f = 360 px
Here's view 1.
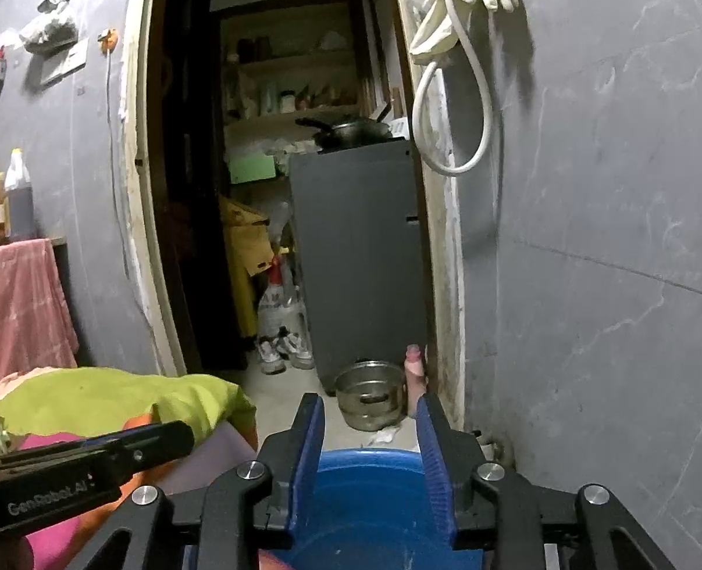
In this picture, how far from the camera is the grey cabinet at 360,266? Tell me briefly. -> 45.8 inches, roughly.
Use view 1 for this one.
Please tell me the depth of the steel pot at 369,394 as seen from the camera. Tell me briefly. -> About 40.4 inches.
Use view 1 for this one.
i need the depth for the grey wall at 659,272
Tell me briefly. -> Around 12.5 inches.
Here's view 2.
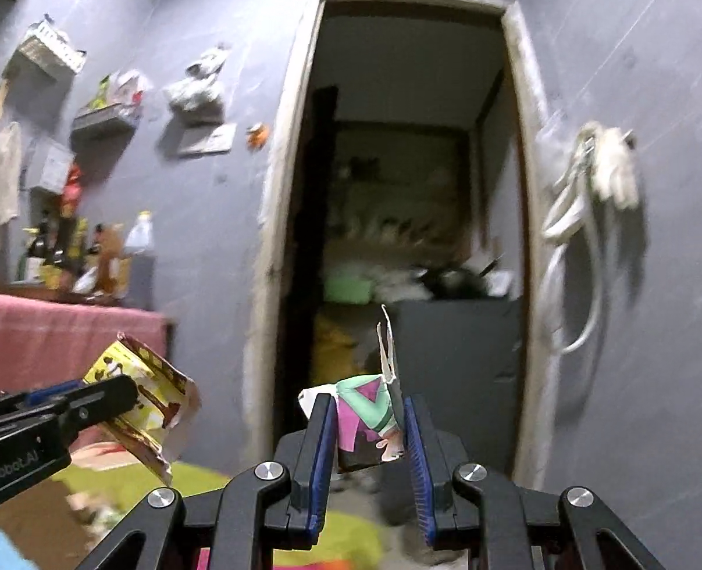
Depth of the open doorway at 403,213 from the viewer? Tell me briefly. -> 85.4 inches or so.
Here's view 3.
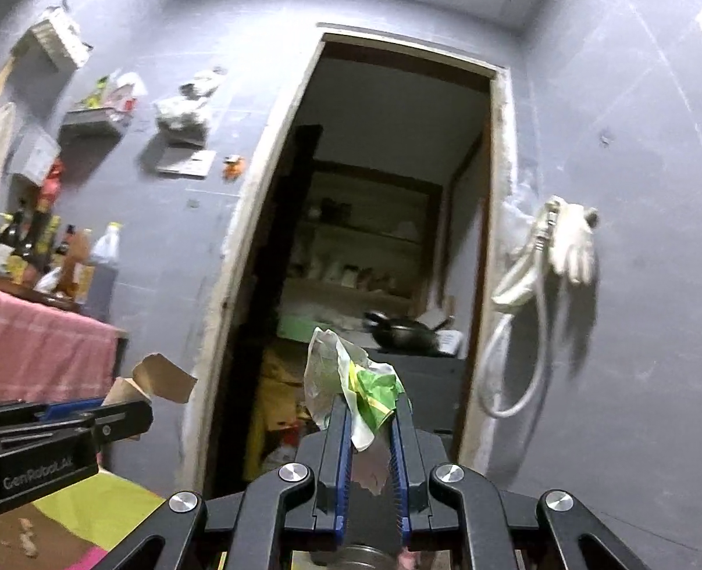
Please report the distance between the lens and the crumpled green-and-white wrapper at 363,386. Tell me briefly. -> About 4.6 inches.
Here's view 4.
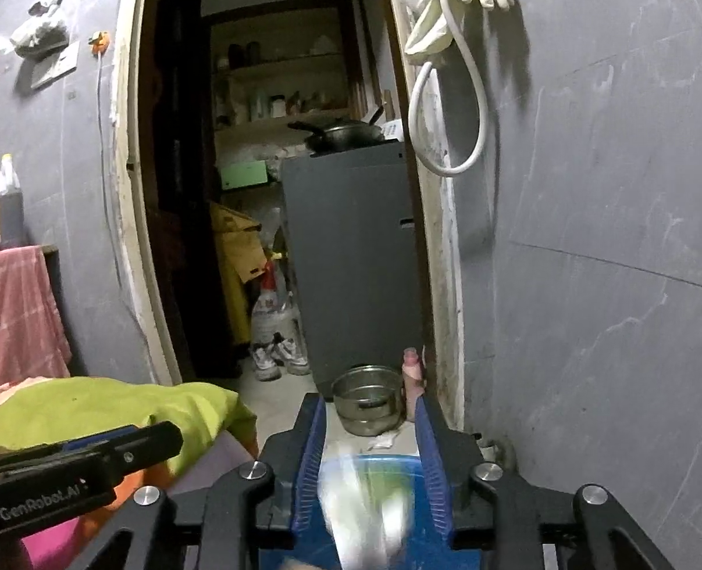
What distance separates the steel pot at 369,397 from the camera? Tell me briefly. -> Roughly 41.0 inches.
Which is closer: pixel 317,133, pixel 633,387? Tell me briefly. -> The nearer one is pixel 633,387.
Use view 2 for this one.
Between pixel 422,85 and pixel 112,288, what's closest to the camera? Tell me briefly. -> Going with pixel 112,288.
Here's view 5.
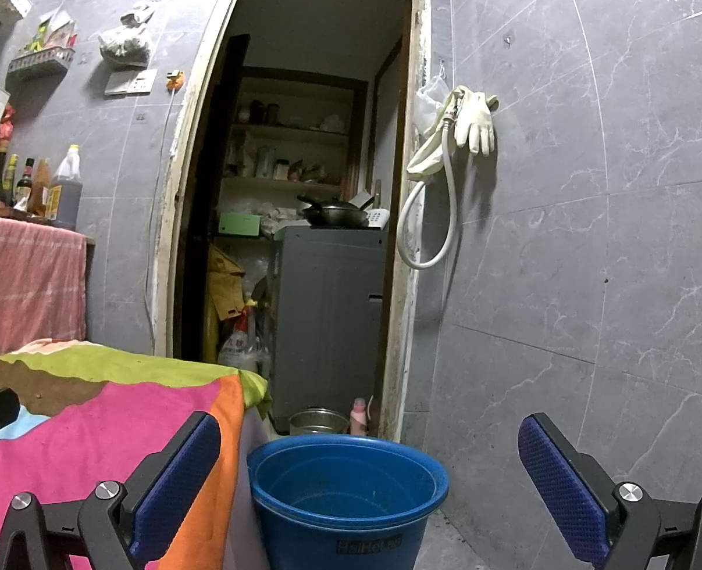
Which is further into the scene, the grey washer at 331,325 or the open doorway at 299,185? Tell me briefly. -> The open doorway is farther.
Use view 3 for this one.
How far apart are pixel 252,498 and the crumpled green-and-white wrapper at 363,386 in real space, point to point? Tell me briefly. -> I'd say 2.3 inches.
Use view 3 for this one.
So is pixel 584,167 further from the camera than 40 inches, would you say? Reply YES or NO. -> NO
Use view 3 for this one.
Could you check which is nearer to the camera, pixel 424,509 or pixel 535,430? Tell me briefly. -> Pixel 424,509, I think.
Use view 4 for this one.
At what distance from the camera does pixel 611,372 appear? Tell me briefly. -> About 16.7 inches from the camera.
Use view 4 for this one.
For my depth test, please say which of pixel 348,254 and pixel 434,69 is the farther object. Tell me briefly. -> Farther: pixel 348,254
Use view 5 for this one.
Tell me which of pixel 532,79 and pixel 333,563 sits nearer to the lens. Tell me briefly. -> Pixel 333,563 is the nearer one.
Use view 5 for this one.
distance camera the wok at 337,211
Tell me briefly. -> Approximately 62.7 inches.
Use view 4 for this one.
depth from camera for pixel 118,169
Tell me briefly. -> It's about 26.5 inches away.
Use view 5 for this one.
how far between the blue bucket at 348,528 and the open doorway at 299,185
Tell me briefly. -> My estimate is 85.0 inches.
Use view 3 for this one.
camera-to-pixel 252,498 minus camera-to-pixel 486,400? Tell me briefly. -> Looks like -25.7 inches.
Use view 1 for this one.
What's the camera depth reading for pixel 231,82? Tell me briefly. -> It's 69.9 inches away.
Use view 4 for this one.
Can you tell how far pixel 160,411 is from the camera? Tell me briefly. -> The depth is 9.9 inches.
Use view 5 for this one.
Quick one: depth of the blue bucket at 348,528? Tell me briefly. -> 11.7 inches.
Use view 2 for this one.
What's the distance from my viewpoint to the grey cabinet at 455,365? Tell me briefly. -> Roughly 45.2 inches from the viewpoint.
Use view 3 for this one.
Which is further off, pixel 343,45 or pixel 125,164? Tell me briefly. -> Pixel 343,45 is further away.
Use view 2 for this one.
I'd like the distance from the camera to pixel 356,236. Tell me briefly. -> I'd estimate 84.7 inches.
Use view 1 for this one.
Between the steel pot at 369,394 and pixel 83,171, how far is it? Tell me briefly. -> About 39.8 inches.
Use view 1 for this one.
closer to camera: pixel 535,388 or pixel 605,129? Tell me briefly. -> That's pixel 605,129.
